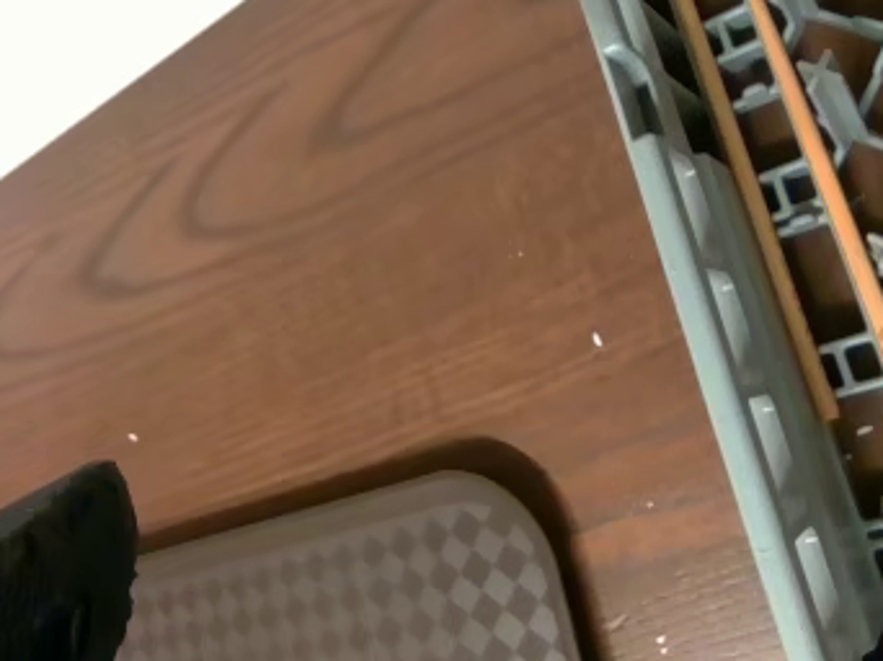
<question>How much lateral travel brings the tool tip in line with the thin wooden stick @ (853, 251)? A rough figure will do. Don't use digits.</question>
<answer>eleven centimetres right</answer>
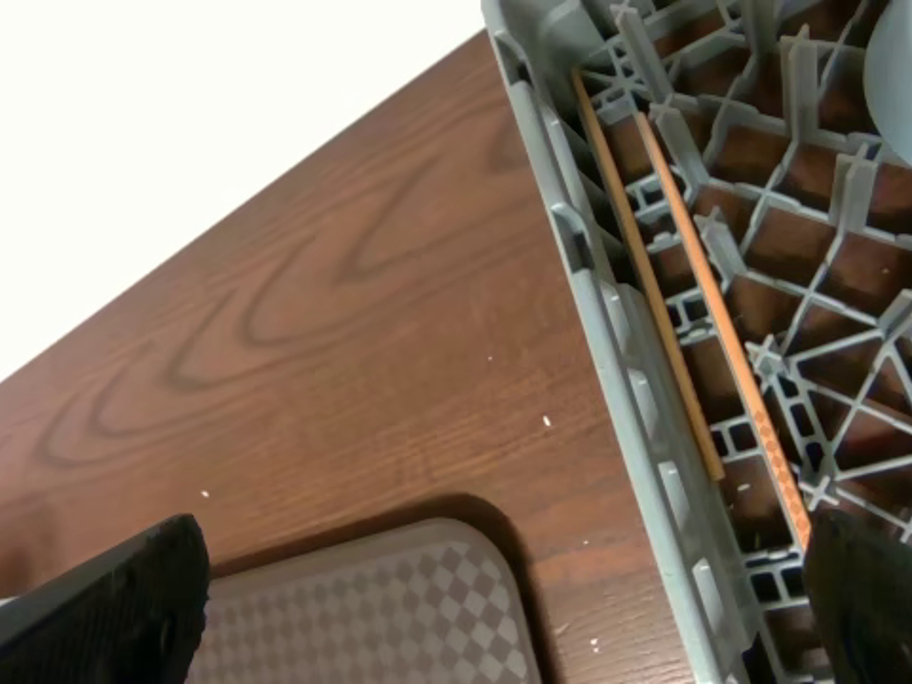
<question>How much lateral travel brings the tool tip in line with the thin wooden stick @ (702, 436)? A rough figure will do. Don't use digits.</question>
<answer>ten centimetres right</answer>
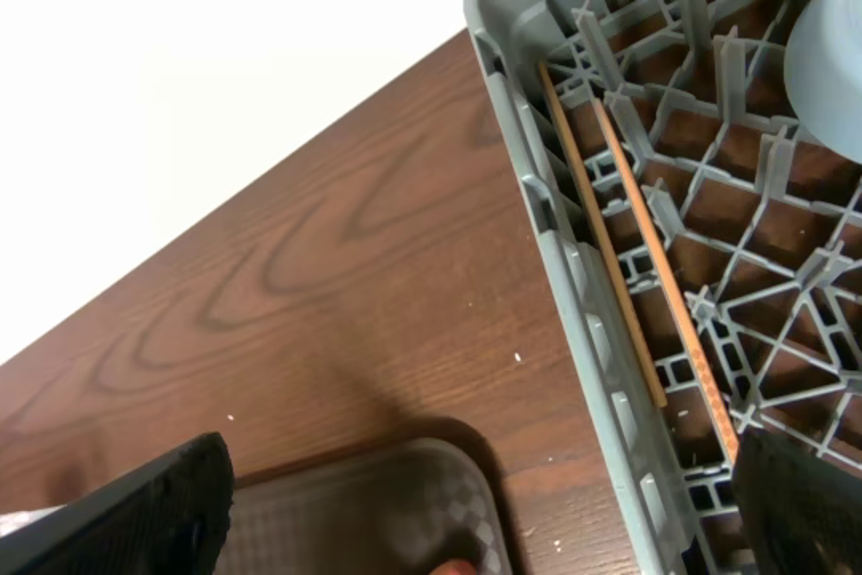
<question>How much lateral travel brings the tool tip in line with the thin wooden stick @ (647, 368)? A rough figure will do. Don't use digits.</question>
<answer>ten centimetres right</answer>
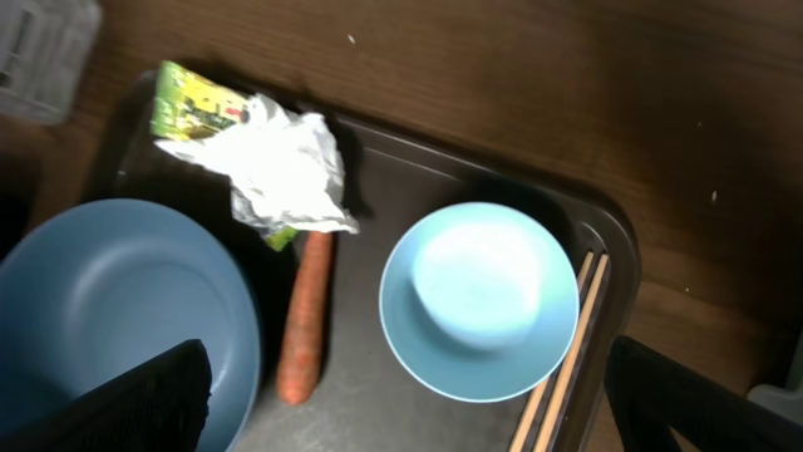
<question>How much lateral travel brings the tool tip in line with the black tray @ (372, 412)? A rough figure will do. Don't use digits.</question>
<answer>two centimetres left</answer>
